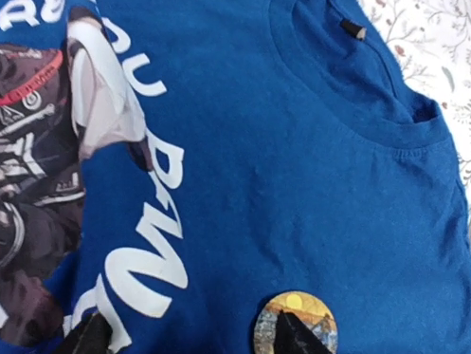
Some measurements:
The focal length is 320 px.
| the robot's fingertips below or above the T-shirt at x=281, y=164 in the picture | Below |
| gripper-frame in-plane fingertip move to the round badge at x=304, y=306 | 5.1 centimeters to the right / 2.5 centimeters down |
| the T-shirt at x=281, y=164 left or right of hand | Right |
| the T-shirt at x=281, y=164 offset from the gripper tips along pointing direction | 8.1 centimeters |
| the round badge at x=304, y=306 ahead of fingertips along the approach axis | 2.7 centimeters |
